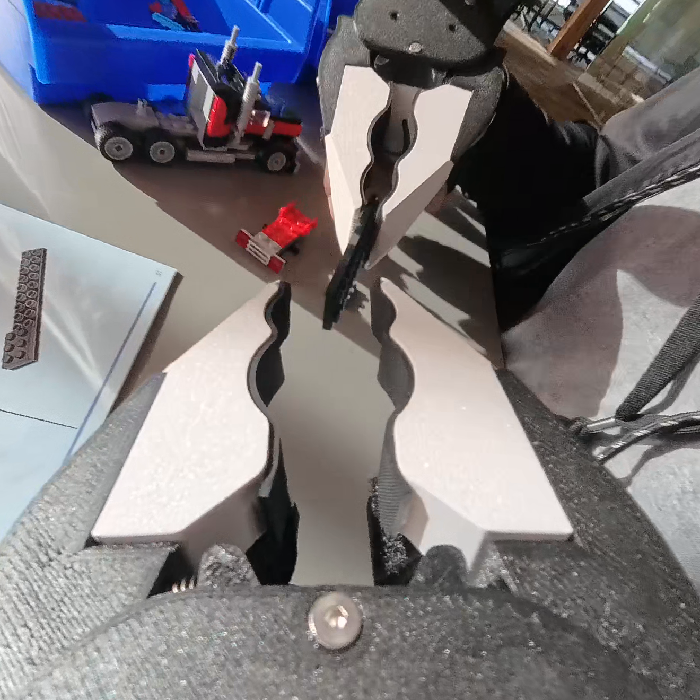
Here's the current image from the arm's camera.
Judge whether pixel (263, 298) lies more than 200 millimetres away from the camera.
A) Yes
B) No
B)

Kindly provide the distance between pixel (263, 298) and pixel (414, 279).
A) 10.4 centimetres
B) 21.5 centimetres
B)

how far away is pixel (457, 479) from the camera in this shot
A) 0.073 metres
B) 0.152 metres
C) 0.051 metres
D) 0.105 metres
A)

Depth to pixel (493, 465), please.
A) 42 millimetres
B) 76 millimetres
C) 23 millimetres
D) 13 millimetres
B)

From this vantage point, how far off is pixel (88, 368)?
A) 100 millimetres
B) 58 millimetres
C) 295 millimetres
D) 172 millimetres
D)

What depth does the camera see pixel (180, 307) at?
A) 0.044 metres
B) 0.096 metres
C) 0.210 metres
C)

